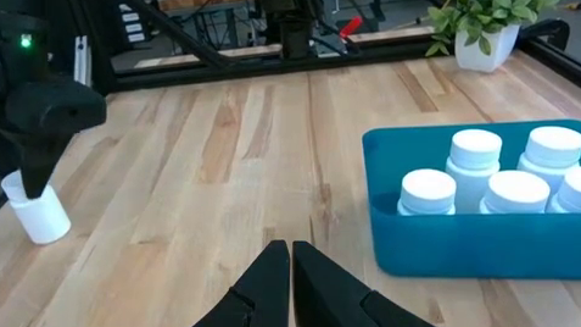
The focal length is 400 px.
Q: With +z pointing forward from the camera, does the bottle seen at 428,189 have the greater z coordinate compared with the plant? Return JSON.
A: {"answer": "no"}
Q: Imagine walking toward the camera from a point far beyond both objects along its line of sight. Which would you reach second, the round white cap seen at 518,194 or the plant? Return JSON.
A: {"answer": "the round white cap"}
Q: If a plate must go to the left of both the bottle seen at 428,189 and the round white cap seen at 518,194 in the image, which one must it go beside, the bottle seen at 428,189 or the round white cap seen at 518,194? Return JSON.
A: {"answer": "the bottle"}
